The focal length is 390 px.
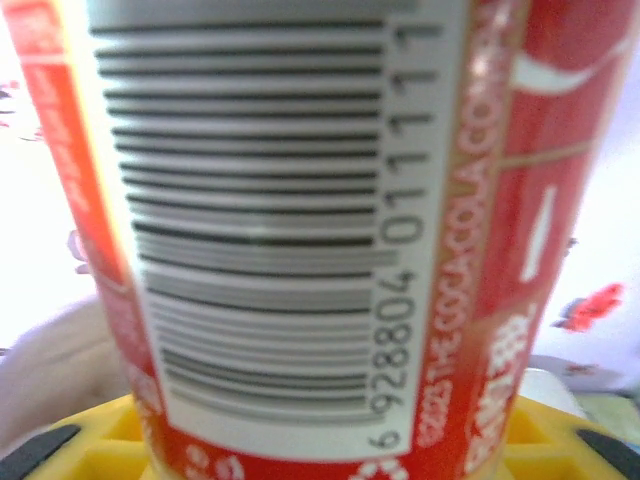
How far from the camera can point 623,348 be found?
720mm

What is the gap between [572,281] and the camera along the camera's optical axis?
1.929 ft

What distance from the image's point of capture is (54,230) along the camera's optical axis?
17.07 inches

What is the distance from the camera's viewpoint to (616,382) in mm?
799

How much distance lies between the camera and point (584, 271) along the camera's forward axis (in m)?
0.577

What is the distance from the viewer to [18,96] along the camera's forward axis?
34.4 cm

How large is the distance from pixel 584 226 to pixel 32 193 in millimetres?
664

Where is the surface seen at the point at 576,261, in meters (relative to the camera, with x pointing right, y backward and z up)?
(0.371, -0.563, -0.032)

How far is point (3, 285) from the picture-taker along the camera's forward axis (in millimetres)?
476

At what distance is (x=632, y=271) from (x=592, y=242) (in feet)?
0.372

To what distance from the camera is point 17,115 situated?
35.4 centimetres

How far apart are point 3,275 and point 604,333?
0.915m

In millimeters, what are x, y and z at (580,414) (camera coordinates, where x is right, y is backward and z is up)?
(413, -617, -277)

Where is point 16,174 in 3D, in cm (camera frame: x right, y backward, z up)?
(-30.2, -38.7, 6.5)

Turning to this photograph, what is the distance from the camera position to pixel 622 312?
65.0 cm
